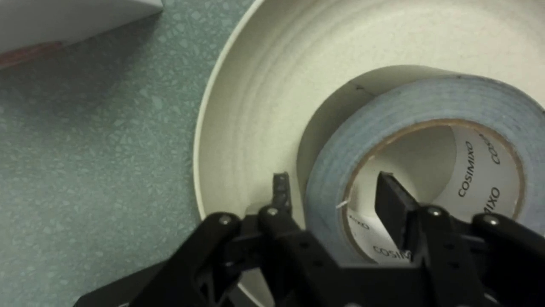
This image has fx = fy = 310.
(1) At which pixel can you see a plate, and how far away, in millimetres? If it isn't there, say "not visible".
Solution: <238, 128>, 177 millimetres
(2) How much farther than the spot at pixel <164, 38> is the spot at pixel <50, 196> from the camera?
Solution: 34 millimetres
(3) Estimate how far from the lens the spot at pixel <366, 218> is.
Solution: 198 millimetres
